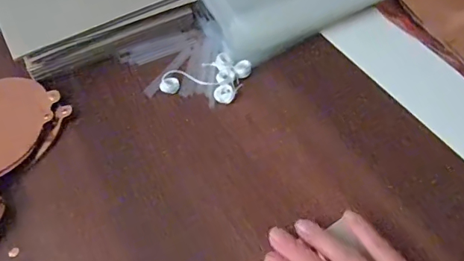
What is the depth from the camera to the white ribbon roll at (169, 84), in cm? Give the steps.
Edges: (159, 85), (180, 85)
True size across the line of sight ≈ 2.2 cm
Size in the image = 180 − 159 = 21 px
Focal length ≈ 440 px
Distance from the camera = focal length × true size ÷ size in the image = 440 × 2.2 ÷ 21 = 46.1 cm
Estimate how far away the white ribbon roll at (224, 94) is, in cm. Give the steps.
Edges: (213, 94), (235, 94)
True size across the line of sight ≈ 2.3 cm
Size in the image = 235 − 213 = 22 px
Distance from the camera = focal length × true size ÷ size in the image = 440 × 2.3 ÷ 22 = 46.0 cm
